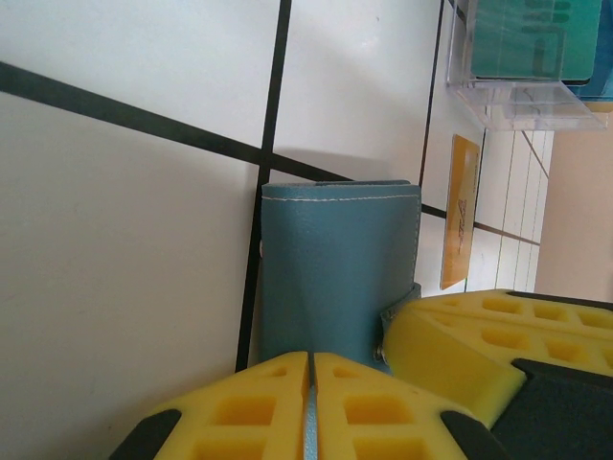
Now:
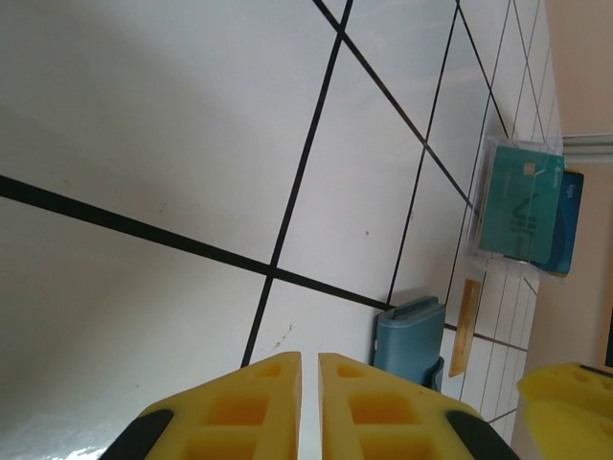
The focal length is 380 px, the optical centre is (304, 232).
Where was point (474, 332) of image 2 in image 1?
[475, 220]
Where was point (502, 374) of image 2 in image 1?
[514, 274]
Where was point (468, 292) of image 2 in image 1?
[461, 158]
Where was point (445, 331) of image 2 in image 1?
[424, 221]
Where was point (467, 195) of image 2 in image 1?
out of view
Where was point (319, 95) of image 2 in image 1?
out of view
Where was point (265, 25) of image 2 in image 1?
out of view
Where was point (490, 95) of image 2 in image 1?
out of view
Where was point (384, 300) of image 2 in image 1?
[252, 141]
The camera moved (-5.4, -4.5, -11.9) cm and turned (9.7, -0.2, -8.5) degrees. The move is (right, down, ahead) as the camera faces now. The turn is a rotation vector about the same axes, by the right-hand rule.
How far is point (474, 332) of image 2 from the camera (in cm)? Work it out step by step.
Match in image 1: (475, 220)
Lens distortion: small
Corrected for the turn = (475, 220) rotated by (-9.7, 0.2, 8.5) degrees = (474, 311)
Disparity in y = 311 - 332 = -21 px
Pixels from centre = 311 - 232 = 79 px
Depth = (focal length * move down - pixels from centre * move ahead) / disparity = (380 * (-4.5) - 79 * (-11.9)) / (-21) = (-1710 - (-940.1)) / (-21) = -769.9 / (-21) = 36.7 cm
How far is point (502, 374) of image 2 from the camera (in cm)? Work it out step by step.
Match in image 1: (514, 274)
Lens distortion: small
Corrected for the turn = (514, 274) rotated by (-9.7, 0.2, 8.5) degrees = (511, 374)
Disparity in x = 511 - 502 = 9 px, too small to triangulate
Depth ~ 50.8 cm
